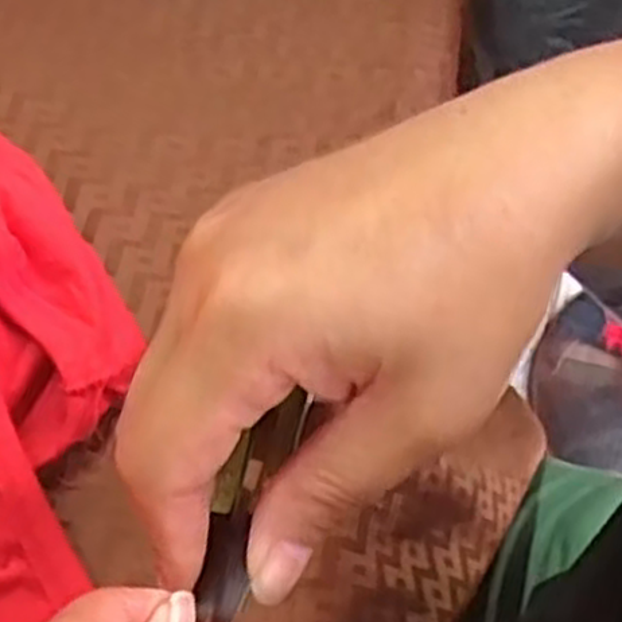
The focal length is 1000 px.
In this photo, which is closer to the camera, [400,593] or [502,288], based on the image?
[502,288]

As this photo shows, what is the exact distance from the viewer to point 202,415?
201 millimetres

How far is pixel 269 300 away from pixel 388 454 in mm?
44

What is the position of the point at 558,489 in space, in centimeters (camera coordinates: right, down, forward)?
(13.4, 9.7, 53.9)

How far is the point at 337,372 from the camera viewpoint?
0.199 meters

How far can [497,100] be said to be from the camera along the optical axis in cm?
22.3

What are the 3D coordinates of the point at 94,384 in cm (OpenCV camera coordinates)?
(-7.8, 2.7, 35.9)

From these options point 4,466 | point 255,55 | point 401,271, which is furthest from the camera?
point 255,55

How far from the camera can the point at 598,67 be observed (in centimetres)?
23.3

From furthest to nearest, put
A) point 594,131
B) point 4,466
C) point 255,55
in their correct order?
1. point 255,55
2. point 4,466
3. point 594,131

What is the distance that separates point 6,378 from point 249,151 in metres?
0.151

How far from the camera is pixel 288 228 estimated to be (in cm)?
20.5

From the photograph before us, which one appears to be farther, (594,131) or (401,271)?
(594,131)

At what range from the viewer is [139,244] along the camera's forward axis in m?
0.421

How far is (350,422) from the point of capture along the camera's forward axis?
0.213 m

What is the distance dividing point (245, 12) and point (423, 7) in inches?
3.42

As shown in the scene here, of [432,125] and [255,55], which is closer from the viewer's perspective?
[432,125]

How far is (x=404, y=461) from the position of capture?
211 millimetres

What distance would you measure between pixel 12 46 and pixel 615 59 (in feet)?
1.100

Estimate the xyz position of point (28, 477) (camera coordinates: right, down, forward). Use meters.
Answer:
(-0.097, 0.057, 0.340)

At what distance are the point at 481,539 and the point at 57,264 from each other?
0.215 meters

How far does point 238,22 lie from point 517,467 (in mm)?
262

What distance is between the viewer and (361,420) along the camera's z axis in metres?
0.211
